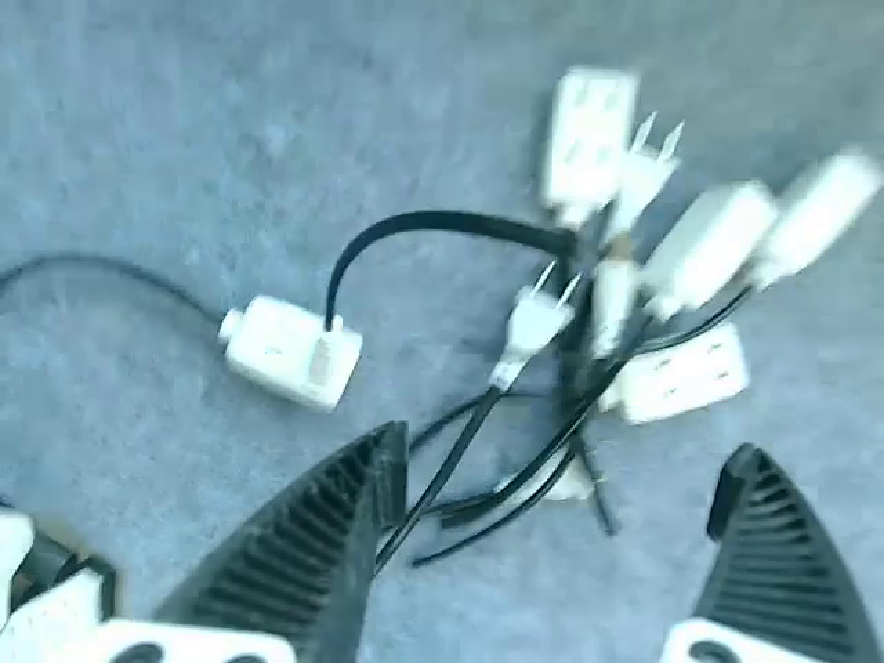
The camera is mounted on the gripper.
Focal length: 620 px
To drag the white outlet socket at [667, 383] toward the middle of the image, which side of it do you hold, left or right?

left

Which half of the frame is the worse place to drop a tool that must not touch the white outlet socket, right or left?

right

